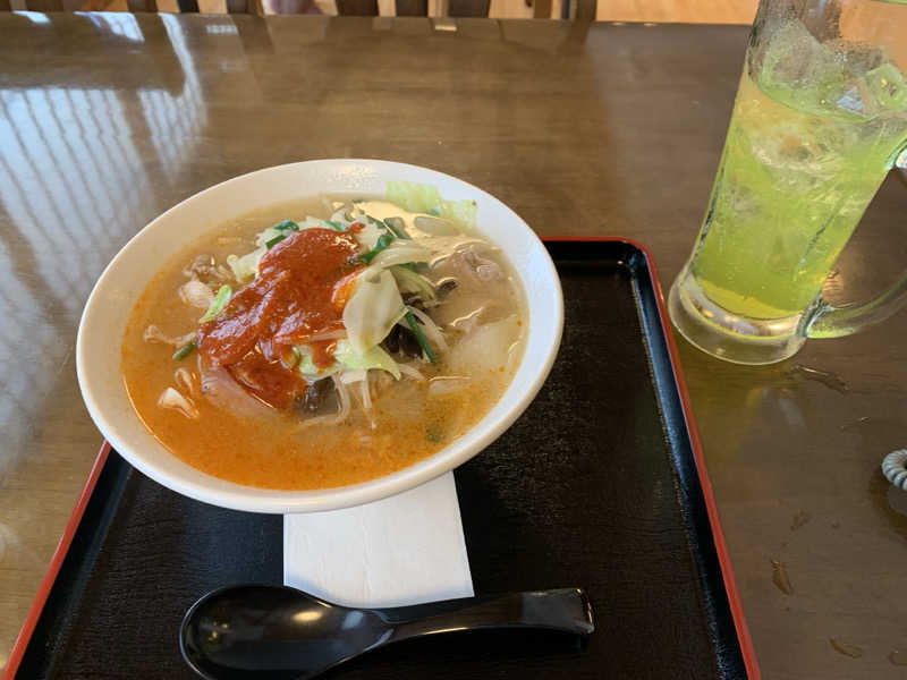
The ramen soup — real length?
=> 0.19 metres
What does the bowl rim measure across?
=> 0.19 metres
From this vantage point, how far off is the white paper napkin?
=> 0.36 metres
Tell me the distance between the camera and the ramen soup.
=> 0.38 metres
